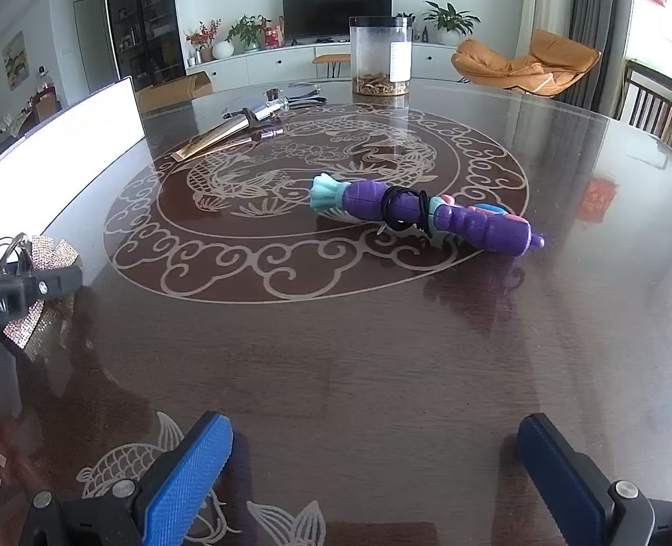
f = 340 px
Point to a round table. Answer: (615, 281)
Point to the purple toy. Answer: (487, 228)
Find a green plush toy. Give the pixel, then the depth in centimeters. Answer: This image doesn't seem to have a green plush toy in it.
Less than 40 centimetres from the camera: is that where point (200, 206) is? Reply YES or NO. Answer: YES
